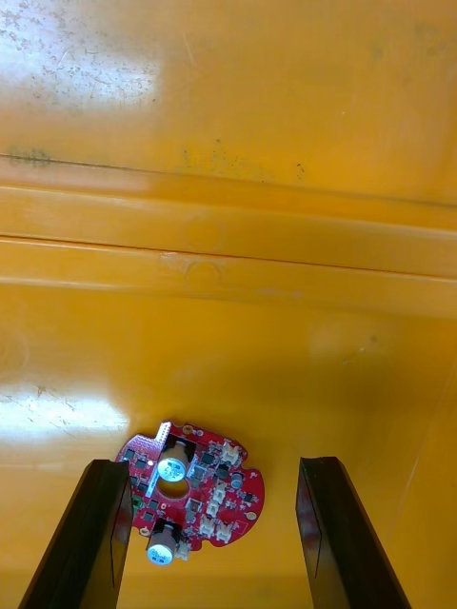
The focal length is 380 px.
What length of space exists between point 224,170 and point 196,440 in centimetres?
14.3

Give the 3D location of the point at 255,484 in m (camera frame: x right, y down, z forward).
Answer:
(0.021, 0.109, 0.215)

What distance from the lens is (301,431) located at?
22.2cm

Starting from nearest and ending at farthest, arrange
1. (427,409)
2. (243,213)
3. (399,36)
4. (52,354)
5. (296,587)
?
(243,213)
(399,36)
(52,354)
(427,409)
(296,587)

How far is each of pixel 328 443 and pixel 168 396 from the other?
0.103 metres

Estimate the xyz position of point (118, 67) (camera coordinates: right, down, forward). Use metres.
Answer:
(-0.041, -0.093, 0.152)

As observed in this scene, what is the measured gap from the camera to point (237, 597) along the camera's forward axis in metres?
0.271

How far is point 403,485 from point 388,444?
38 millimetres

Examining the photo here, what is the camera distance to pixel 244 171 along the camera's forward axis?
169 mm

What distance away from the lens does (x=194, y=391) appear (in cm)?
20.7

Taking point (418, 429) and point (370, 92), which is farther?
point (418, 429)

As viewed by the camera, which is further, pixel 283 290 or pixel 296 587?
pixel 296 587

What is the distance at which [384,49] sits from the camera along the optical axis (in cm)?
15.5

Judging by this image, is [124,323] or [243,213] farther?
[124,323]

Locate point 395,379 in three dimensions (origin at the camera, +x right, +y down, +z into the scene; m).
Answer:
(0.101, 0.048, 0.213)

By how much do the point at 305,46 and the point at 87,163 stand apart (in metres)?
0.104

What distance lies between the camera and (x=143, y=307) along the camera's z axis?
0.189m

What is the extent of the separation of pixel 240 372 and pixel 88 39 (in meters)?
0.168

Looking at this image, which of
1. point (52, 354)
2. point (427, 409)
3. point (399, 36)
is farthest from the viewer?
point (427, 409)

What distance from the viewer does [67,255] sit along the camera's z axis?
0.113m

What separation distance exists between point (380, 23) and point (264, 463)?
0.232m

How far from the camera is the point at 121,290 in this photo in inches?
4.66

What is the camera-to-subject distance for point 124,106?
0.514 ft
